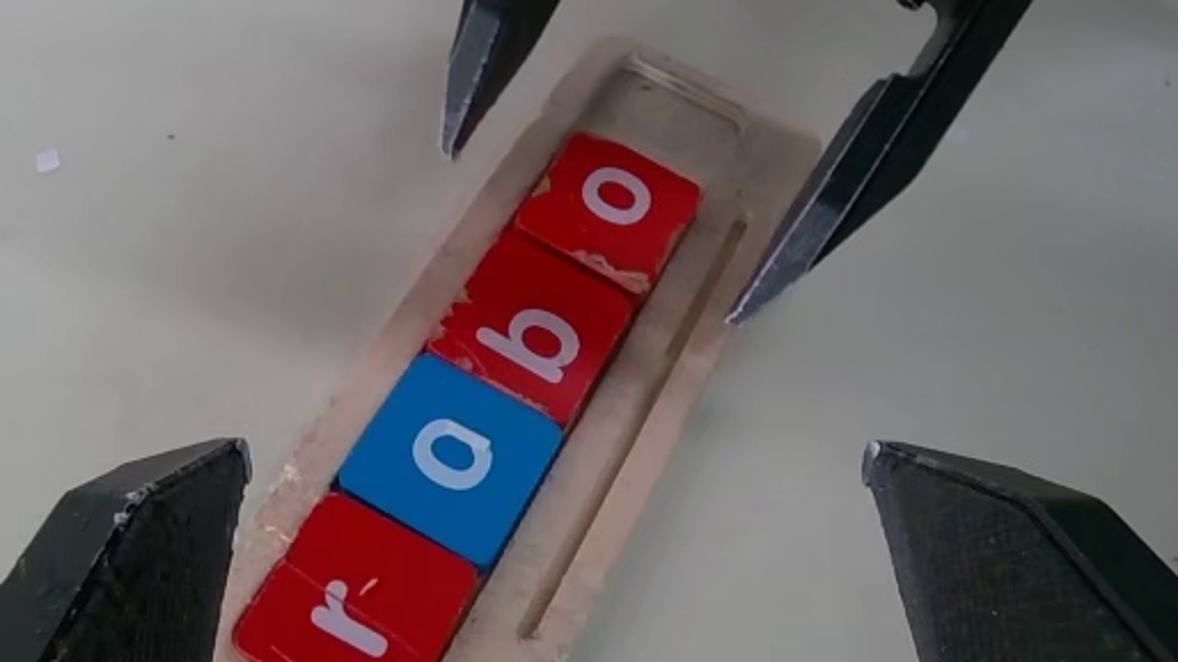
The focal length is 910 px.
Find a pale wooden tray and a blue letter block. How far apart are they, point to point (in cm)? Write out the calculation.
Pale wooden tray: at (626, 95), depth ~ 21.2 cm
Blue letter block: at (454, 459), depth ~ 16.6 cm
Offset across the image ~ 9.2 cm
Depth offset = 21.2 - 16.6 = 4.6 cm
Distance = sqrt(offset across the image**2 + depth offset**2) = sqrt(9.2**2 + 4.6**2) = 10.3 cm
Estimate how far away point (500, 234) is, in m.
0.19
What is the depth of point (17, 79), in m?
0.19
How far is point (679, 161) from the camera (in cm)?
20.5
